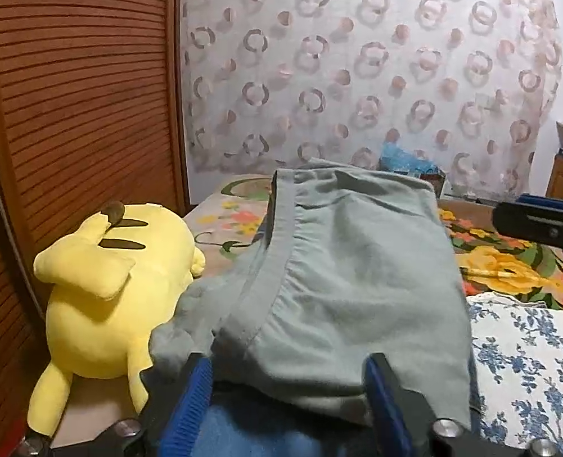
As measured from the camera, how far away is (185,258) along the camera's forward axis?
0.612m

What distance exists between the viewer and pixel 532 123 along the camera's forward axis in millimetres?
1579

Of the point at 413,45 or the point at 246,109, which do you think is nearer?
the point at 413,45

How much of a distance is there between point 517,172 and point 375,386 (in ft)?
7.105

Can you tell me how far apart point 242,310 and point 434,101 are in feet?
6.309

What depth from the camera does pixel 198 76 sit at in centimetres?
183.5

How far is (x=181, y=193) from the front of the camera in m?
1.161

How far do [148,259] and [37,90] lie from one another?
15.65 inches

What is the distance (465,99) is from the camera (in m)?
1.645

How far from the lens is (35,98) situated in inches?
19.22

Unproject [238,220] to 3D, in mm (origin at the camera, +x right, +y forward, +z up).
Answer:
(-114, 928, 22)

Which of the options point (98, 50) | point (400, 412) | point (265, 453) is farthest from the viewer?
point (98, 50)

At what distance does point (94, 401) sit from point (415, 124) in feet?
6.205

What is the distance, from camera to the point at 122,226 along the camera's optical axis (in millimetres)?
584

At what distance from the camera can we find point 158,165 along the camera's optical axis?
984 millimetres

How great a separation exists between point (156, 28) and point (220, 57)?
987mm

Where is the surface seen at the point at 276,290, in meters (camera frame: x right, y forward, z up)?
(-0.002, 0.157, -0.028)

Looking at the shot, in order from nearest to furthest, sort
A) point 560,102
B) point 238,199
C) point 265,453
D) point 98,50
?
1. point 265,453
2. point 98,50
3. point 238,199
4. point 560,102

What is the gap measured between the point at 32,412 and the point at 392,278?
50.9cm

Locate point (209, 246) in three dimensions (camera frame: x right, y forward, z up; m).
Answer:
(-0.167, 0.799, -0.040)

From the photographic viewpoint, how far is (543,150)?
5.324 feet

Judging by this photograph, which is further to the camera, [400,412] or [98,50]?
[98,50]

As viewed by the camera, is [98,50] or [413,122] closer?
[98,50]
